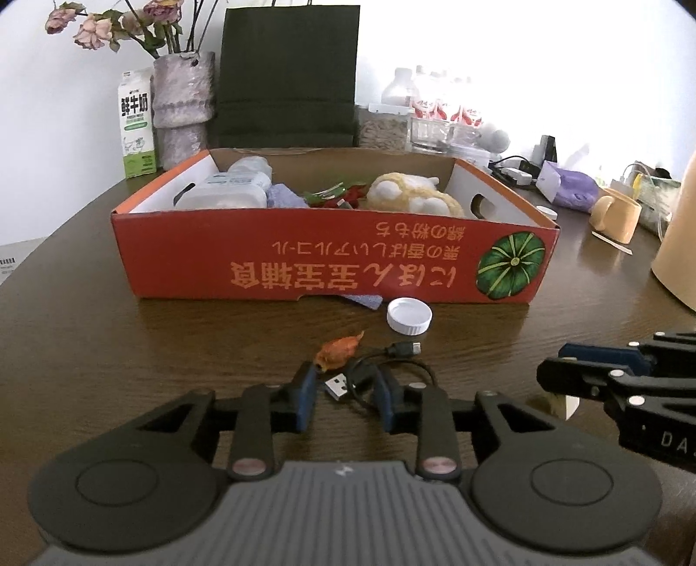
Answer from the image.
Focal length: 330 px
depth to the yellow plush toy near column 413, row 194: 30.0 cm.
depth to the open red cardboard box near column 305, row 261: 20.9 cm.
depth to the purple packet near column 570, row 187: 52.6 cm.
